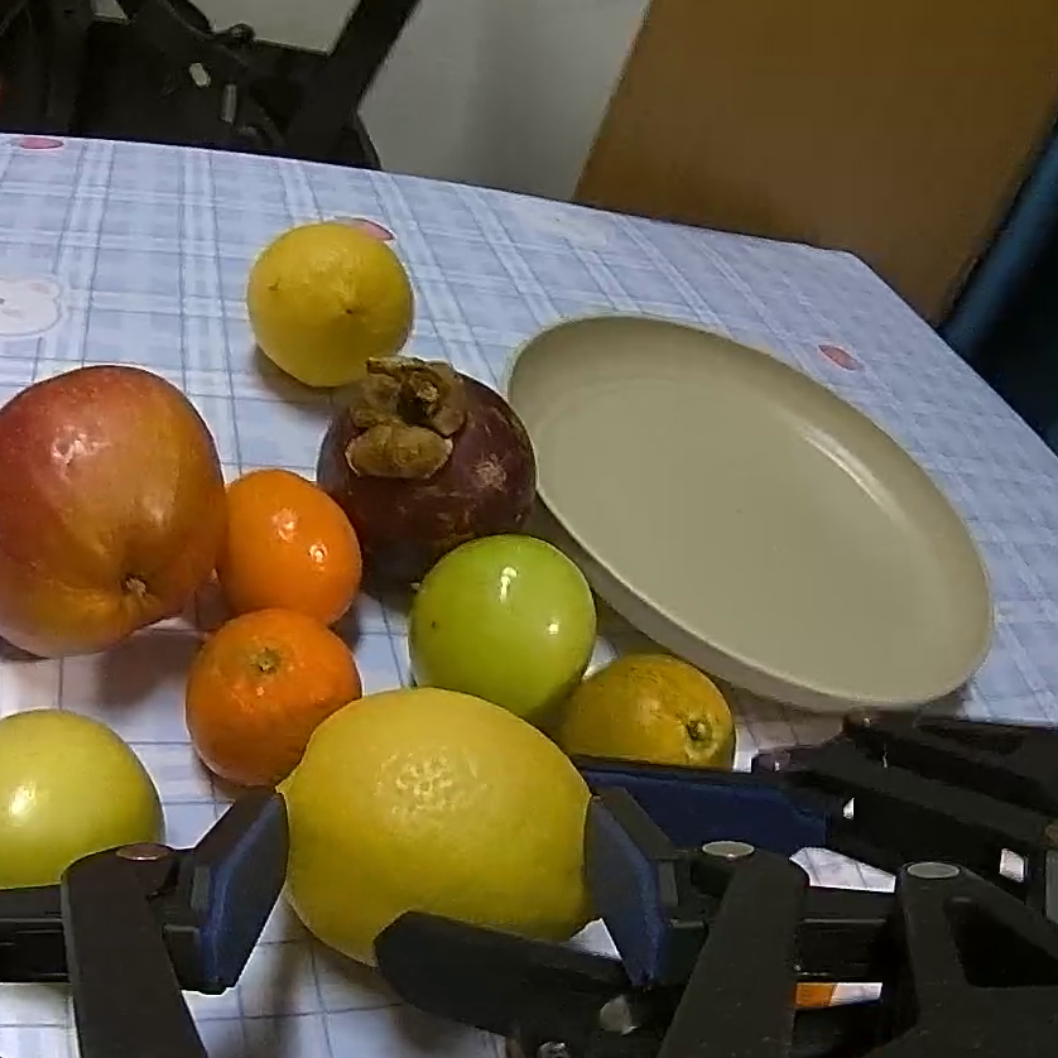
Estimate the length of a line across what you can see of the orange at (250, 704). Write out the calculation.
Actual size ≈ 3.9 cm
Edge pixels: (202, 758), (322, 625)
Apparent size = √((322 - 202)² + (758 - 625)²) = 179 px
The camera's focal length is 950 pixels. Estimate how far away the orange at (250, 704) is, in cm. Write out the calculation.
Depth = focal length · actual size / apparent size = 950 · 3.9 / 179 = 20.7 cm
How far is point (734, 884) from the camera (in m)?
0.097
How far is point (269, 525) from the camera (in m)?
0.224
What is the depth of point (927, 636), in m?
0.304
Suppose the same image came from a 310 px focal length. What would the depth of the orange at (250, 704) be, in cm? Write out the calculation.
Depth = focal length · actual size / apparent size = 310 · 3.9 / 179 = 6.8 cm
